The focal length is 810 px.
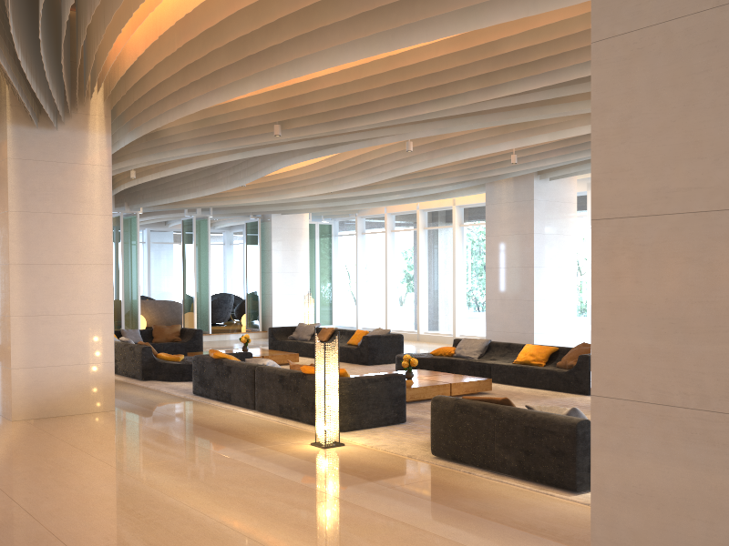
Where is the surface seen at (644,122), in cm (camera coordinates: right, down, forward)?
(93, -50, 271)

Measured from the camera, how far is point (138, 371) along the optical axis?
13.2 metres

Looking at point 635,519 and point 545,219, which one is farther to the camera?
point 545,219

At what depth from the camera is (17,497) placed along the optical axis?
20.3ft

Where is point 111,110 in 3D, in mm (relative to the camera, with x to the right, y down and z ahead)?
(-3330, -2139, 10697)

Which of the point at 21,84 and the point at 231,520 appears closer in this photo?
the point at 231,520

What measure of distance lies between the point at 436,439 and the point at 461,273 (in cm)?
1330

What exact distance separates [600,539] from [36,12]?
7.56 metres

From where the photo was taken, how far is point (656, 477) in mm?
2663

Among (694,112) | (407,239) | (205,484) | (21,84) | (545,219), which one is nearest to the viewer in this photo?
(694,112)

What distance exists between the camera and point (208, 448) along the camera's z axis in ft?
26.1

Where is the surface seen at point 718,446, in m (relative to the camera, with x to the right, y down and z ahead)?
(1.10, 0.54, 2.49)

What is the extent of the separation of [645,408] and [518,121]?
727 cm

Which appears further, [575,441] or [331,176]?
[331,176]

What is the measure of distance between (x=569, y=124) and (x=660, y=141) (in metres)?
8.09

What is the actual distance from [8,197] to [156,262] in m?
19.5

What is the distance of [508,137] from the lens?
11350 mm

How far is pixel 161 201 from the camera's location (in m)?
19.5

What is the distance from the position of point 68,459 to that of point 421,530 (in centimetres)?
384

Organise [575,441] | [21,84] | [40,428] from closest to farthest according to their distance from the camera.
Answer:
[575,441] → [21,84] → [40,428]

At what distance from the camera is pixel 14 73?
750cm

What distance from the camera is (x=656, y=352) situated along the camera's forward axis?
8.76ft

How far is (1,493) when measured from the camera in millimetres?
6281
